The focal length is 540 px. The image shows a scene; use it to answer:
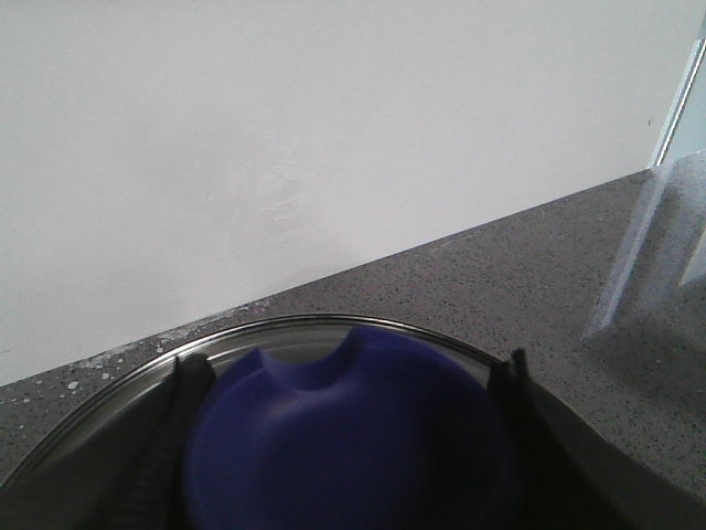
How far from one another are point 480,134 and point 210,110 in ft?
0.81

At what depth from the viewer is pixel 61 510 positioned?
0.06 meters

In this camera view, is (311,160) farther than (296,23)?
Yes

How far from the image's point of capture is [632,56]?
1.761ft

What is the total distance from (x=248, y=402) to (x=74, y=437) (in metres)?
0.07

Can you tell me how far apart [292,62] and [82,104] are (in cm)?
12.9

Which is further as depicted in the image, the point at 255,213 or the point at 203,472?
the point at 255,213

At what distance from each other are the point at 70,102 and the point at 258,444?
0.27 metres

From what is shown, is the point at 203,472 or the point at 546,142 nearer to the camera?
the point at 203,472

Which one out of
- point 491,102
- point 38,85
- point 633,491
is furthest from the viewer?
point 491,102

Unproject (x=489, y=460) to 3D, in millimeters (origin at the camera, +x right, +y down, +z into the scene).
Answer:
(22, 36, 88)

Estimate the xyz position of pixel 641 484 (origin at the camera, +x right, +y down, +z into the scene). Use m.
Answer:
(0.035, 0.029, 0.066)

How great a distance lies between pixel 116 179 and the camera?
329mm

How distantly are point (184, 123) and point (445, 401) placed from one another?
28.4cm

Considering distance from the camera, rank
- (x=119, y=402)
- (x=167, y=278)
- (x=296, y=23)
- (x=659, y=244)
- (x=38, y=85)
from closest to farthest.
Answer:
(x=119, y=402), (x=38, y=85), (x=296, y=23), (x=167, y=278), (x=659, y=244)

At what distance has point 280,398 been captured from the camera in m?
0.10

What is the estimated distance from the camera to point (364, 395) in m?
0.10

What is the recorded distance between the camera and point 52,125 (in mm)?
295

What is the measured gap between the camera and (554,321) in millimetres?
429

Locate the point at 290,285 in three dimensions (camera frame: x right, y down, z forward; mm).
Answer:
(-53, 38, 455)

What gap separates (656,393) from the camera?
0.37 meters

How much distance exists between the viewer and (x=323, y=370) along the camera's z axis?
0.330ft

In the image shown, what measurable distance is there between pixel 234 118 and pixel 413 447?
29.3 cm
